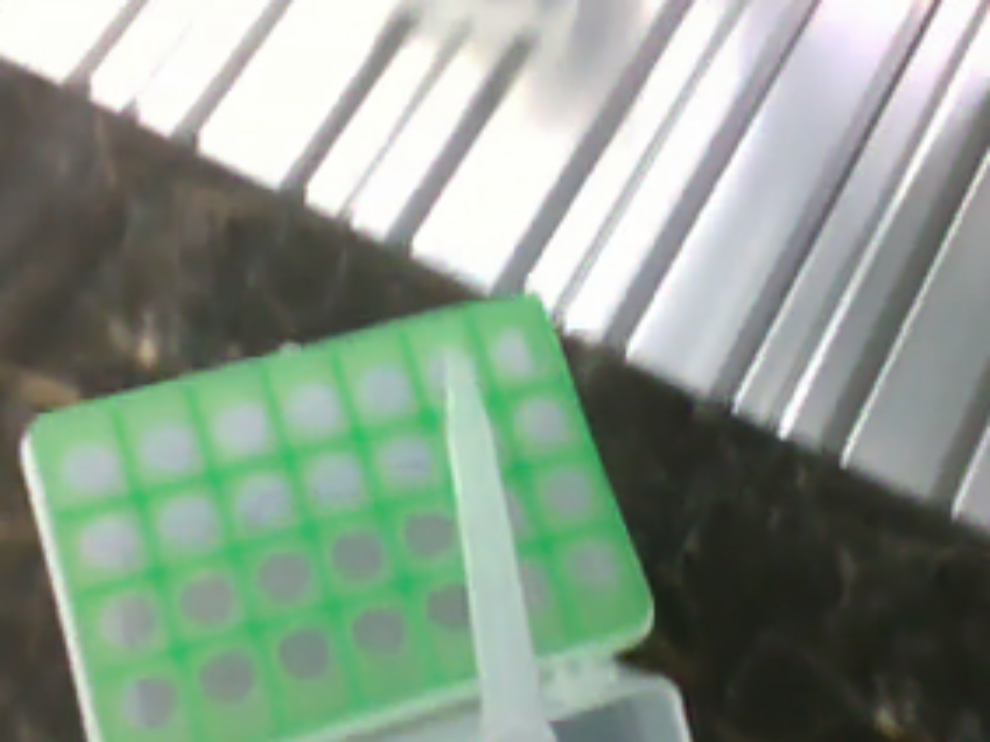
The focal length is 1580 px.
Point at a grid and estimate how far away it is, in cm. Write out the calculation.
Position in the image: (236, 488)
Endpoints: (63, 617), (594, 449)
Apparent span = √((594 − 63)² + (617 − 449)²) = 557 px
Actual span ≈ 12.1 cm
Depth = focal length × actual span ÷ apparent span = 1580 × 12.1 ÷ 557 = 34.3 cm
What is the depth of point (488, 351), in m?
0.367
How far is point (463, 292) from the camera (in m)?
0.522
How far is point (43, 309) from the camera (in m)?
0.499
